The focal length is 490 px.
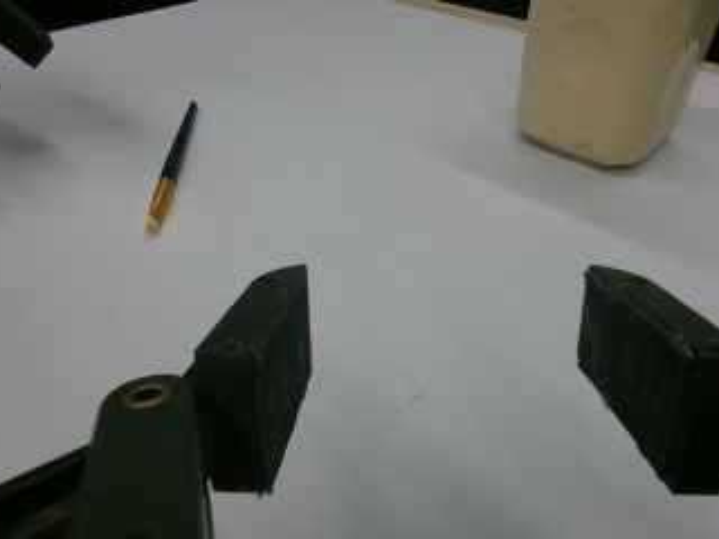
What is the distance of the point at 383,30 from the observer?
0.481m

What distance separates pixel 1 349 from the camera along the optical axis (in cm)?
20.1

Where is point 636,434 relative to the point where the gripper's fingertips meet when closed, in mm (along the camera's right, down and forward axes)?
(28, 22, -33)

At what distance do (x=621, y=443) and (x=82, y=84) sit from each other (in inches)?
17.44

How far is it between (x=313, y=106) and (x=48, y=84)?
22.1 cm

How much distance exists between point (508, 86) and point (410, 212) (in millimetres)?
181

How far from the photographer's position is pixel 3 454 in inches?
6.56

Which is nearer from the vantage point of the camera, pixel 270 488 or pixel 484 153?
pixel 270 488

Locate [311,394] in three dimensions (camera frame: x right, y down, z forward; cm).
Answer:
(-1.6, 4.4, 17.3)

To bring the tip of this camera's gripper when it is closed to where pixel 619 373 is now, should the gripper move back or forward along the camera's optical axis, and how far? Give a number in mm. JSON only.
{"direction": "back", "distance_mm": 27}

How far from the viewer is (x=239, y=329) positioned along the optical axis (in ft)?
0.246

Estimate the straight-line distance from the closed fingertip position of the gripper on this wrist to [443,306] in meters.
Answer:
0.090

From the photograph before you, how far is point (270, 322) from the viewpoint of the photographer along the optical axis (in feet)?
0.254

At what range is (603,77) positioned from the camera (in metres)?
0.236

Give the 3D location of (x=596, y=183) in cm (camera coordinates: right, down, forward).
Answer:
(13.2, -4.8, 26.0)

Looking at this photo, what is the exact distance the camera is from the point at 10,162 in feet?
1.029

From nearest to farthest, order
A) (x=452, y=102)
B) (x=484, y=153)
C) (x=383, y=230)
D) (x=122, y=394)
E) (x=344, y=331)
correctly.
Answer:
(x=122, y=394) → (x=344, y=331) → (x=383, y=230) → (x=484, y=153) → (x=452, y=102)

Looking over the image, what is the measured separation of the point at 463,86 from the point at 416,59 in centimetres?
6.9

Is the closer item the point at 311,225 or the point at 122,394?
the point at 122,394

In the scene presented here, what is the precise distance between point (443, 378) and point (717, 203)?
186 mm

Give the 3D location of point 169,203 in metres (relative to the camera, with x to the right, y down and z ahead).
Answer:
(-0.100, -0.035, 0.270)

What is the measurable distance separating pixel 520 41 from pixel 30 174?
1.307 feet

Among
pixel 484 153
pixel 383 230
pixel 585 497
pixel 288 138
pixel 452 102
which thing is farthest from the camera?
pixel 452 102

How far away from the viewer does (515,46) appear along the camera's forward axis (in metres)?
0.429

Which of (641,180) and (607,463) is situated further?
(641,180)

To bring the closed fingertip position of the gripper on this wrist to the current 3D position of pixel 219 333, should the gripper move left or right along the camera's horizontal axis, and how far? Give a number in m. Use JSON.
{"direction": "left", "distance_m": 0.039}

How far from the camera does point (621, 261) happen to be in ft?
0.694
